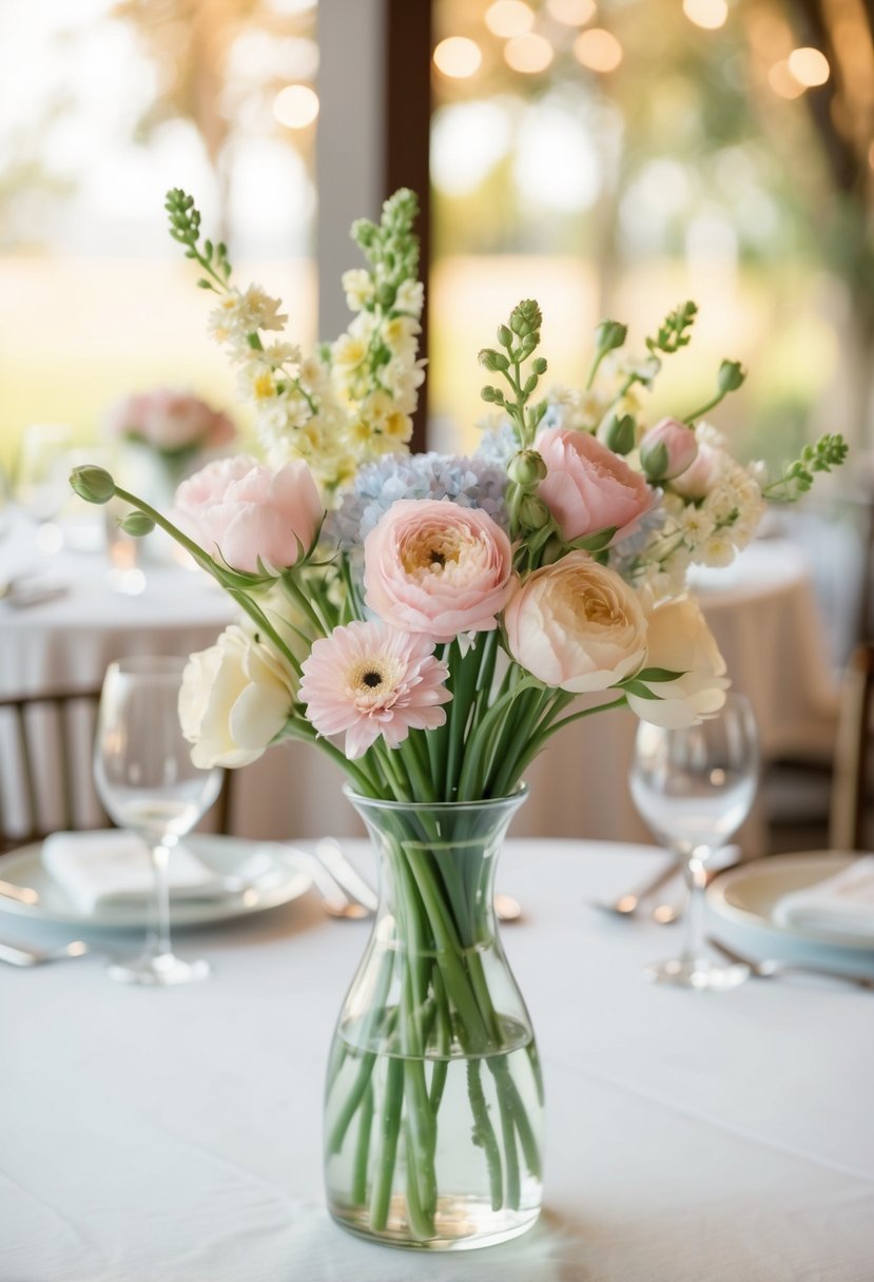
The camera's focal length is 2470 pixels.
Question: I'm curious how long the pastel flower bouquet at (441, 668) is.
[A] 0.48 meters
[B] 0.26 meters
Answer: [A] 0.48 meters

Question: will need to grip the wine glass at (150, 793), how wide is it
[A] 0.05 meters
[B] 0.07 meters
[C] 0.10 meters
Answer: [B] 0.07 meters

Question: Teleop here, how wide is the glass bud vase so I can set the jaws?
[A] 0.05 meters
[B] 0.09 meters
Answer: [B] 0.09 meters

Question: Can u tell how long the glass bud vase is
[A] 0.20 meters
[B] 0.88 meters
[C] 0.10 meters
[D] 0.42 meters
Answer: [A] 0.20 meters

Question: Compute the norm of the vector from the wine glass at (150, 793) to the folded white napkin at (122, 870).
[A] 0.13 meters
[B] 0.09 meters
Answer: [A] 0.13 meters

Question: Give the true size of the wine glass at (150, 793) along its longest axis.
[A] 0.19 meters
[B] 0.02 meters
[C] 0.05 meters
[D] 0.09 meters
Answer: [A] 0.19 meters

